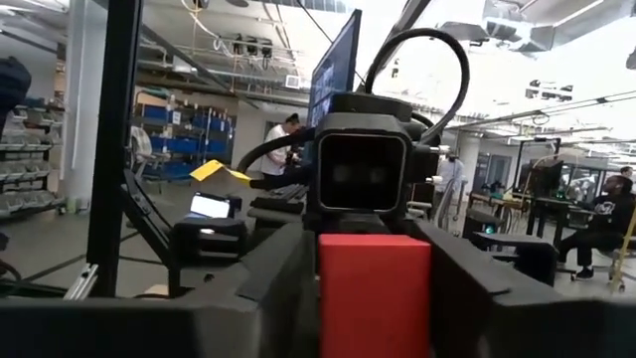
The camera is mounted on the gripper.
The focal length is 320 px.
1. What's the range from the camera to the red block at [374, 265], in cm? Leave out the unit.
8
